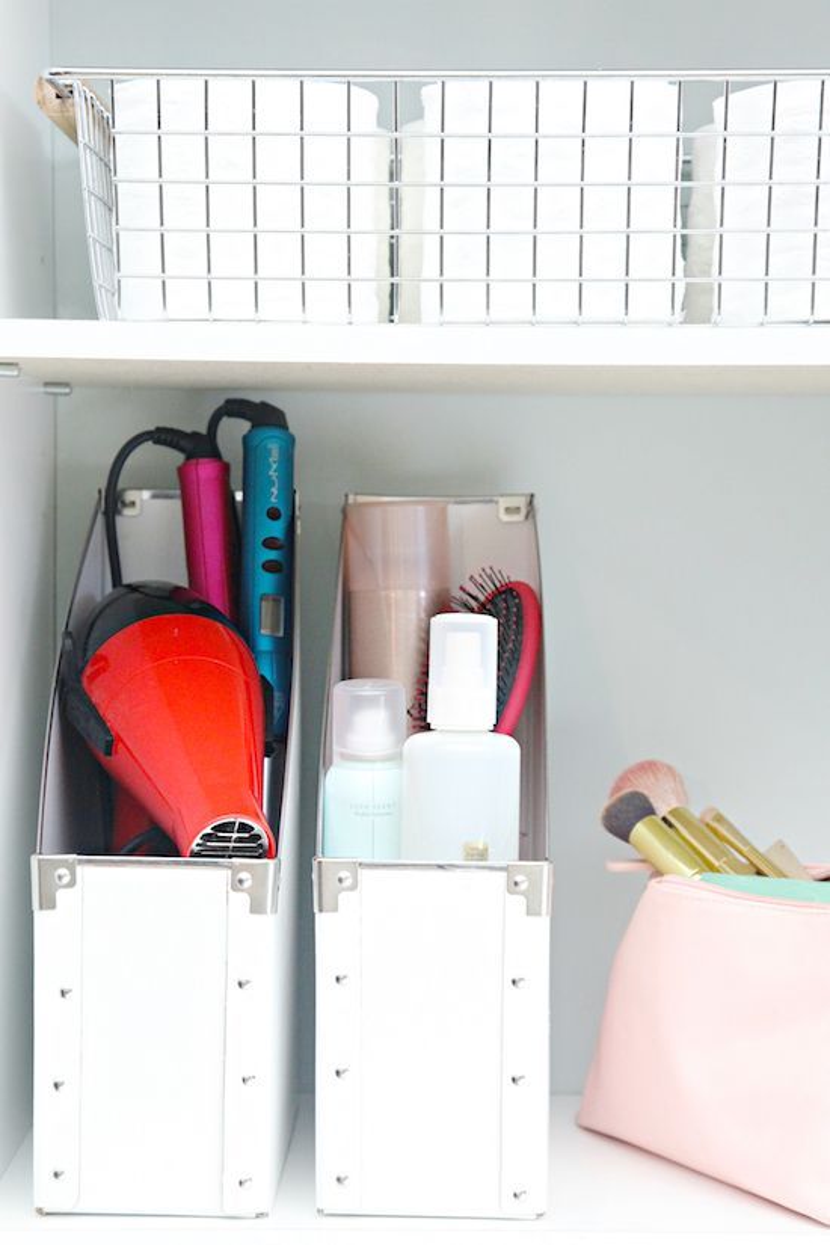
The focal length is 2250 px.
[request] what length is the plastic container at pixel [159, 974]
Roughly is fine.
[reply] The object referred to as the plastic container at pixel [159, 974] is roughly 312 millimeters long.
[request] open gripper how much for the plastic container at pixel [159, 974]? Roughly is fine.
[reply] The real-world width of the plastic container at pixel [159, 974] is close to 110 millimeters.
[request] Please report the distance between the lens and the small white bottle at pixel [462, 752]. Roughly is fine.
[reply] The distance between the lens and the small white bottle at pixel [462, 752] is 989 millimeters.
